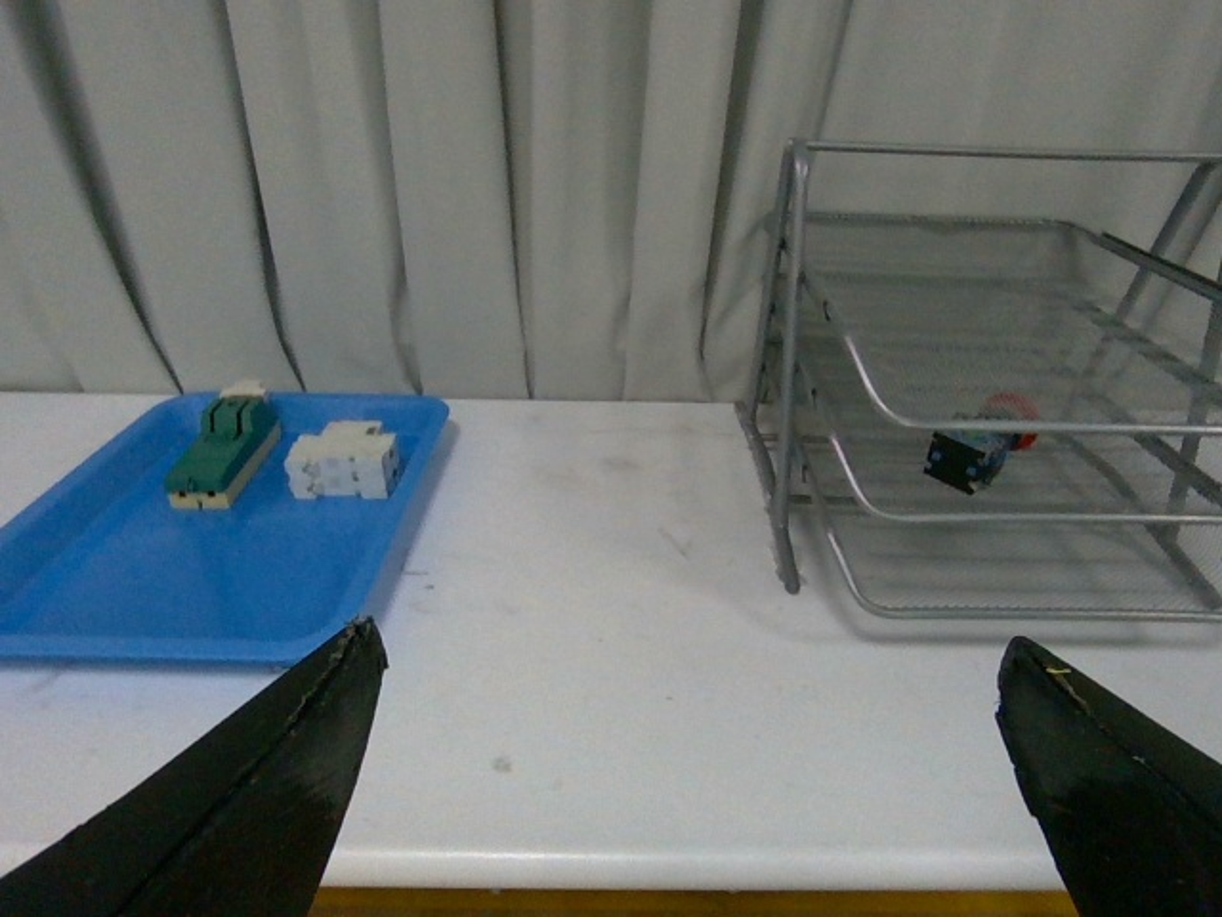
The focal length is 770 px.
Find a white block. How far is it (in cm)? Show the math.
Position in the image: (346, 465)
Endpoints: (287, 460), (398, 460)
Span in the image = 398 - 287 = 111 px
True span ≈ 8.2 cm
Depth = focal length × true span / span in the image = 770 × 8.2 / 111 = 56.9 cm
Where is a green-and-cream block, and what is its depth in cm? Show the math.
Position in the image: (222, 449)
Endpoints: (196, 438), (252, 475)
Span in the image = √((252 - 196)² + (475 - 438)²) = 67 px
True span ≈ 5.4 cm
Depth = focal length × true span / span in the image = 770 × 5.4 / 67 = 62.1 cm
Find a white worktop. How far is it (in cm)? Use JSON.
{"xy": [611, 633], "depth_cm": 47.5}
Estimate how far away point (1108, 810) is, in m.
0.079
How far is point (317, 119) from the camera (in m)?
0.593
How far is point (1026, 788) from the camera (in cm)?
9.2
